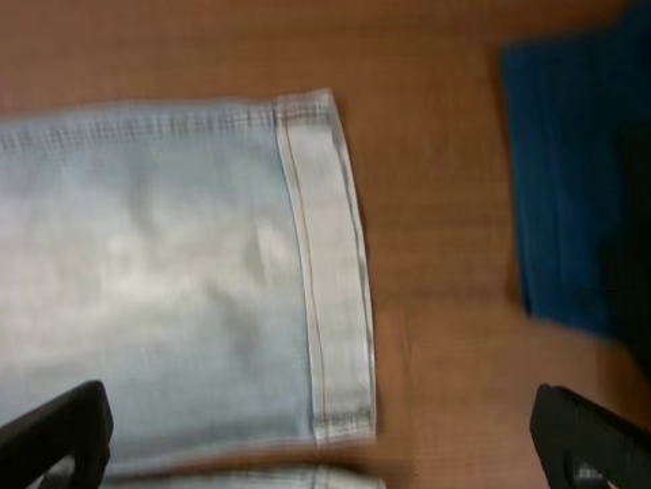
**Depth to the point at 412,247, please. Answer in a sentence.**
Seen from the camera, the point at 412,247 lies at a depth of 259 mm.

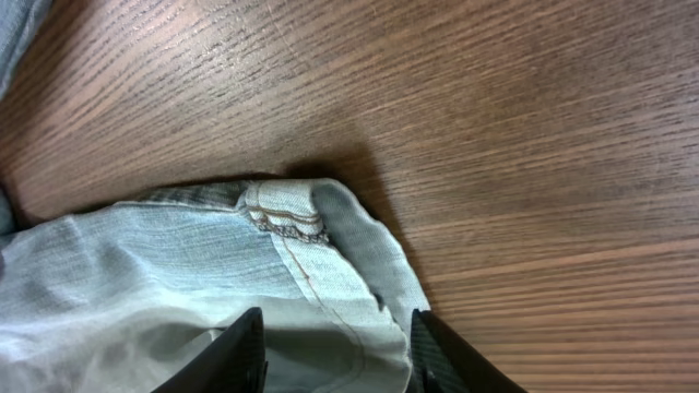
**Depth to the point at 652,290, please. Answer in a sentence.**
Seen from the camera, the point at 652,290 lies at a depth of 125 mm.

